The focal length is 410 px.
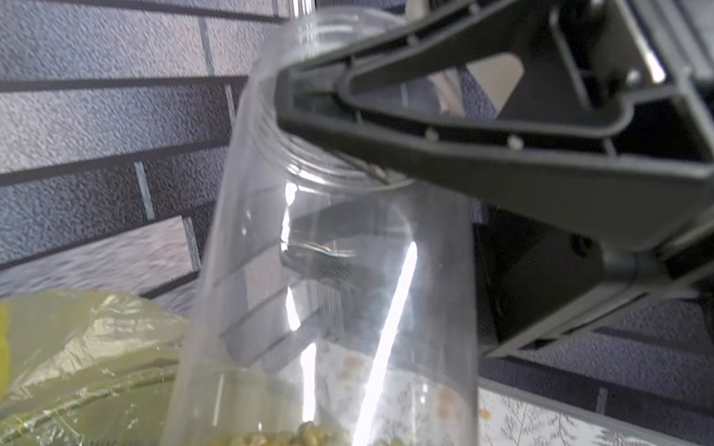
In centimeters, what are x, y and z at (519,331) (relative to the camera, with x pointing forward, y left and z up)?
(12.5, -4.9, -3.1)

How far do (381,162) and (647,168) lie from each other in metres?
0.045

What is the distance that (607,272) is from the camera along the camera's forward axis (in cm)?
9.9

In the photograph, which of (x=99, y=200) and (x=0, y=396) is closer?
(x=0, y=396)

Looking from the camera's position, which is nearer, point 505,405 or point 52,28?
point 52,28

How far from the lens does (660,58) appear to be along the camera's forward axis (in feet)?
0.274

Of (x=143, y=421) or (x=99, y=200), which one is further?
(x=99, y=200)

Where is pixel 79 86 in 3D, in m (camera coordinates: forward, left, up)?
(0.473, 0.324, 0.147)

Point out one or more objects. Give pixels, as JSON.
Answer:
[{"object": "clear cylindrical plastic jar", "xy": [327, 316]}]

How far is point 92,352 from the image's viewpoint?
0.236m

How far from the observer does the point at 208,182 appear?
2.065 ft

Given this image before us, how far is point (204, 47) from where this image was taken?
0.611m

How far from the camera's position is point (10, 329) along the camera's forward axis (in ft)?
0.612

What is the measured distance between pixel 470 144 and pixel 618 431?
2.088 ft

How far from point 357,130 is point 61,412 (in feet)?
0.827

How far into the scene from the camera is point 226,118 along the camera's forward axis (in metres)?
0.649

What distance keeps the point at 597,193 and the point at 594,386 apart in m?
0.687

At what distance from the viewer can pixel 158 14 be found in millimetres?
550
